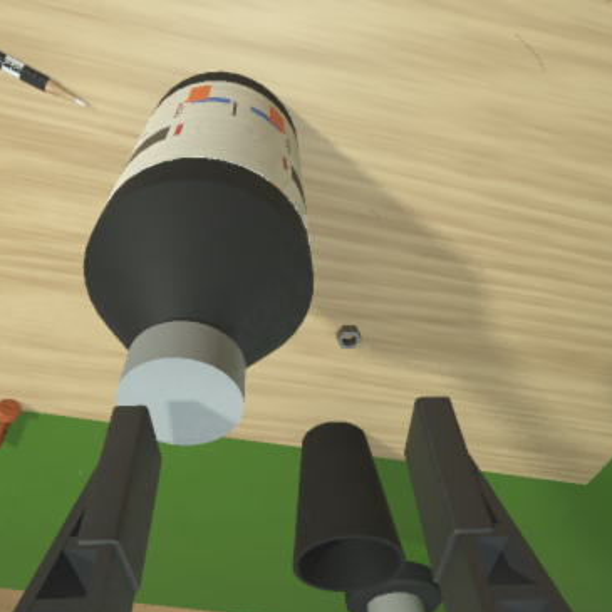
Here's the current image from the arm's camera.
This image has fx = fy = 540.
For the fingertips to be even with the bottle at (203, 254), the arm must advance 1.6 inches.
Among the cup at (342, 510) and the bolt at (4, 414), the end effector's fingertips are closer to the cup.
From the fingertips, the distance to the nut at (351, 341) comes to 8.1 inches.
The left/right gap between the gripper fingers and the bottle at (203, 254) measures 0.8 inches left.
